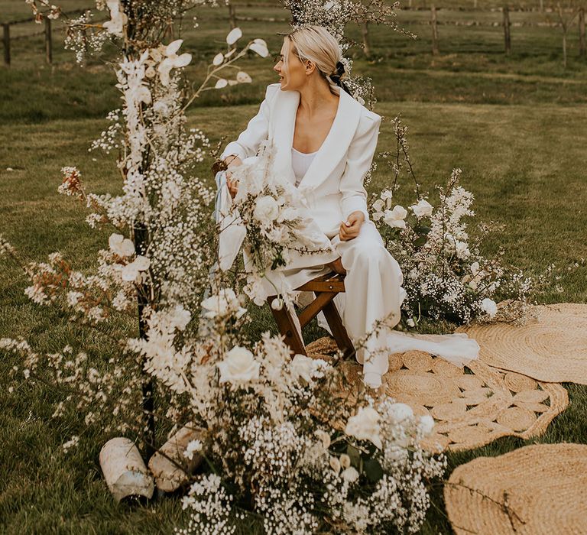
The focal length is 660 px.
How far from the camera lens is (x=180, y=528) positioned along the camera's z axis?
2545 mm

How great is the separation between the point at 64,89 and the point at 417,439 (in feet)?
43.0

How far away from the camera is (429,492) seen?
112 inches

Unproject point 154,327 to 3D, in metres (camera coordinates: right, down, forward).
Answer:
(-0.53, 0.23, 2.51)

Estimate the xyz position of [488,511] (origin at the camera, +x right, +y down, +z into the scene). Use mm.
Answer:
(808, 1010, 2721)

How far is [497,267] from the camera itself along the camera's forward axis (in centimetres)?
525

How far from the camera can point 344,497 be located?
8.16ft

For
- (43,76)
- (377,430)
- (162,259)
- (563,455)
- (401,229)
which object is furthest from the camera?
(43,76)

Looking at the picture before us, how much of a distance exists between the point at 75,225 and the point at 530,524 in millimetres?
5357

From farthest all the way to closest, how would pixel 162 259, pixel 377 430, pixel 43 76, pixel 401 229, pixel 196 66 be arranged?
pixel 196 66
pixel 43 76
pixel 401 229
pixel 162 259
pixel 377 430

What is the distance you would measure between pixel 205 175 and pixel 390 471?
6735 mm

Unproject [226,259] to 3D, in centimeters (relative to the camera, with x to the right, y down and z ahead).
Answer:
(-35, -4, 340)

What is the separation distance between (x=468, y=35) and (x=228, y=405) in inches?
1016

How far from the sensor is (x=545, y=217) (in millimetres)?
7246

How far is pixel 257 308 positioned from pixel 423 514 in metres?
2.56

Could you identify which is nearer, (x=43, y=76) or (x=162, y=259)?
(x=162, y=259)

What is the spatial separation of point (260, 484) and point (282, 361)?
53cm

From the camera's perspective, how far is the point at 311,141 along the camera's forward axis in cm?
397

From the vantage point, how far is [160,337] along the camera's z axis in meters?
2.36

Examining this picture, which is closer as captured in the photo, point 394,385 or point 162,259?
point 162,259

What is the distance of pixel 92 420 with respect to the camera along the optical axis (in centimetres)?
278

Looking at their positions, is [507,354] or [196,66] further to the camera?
[196,66]

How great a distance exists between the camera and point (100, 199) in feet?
8.23
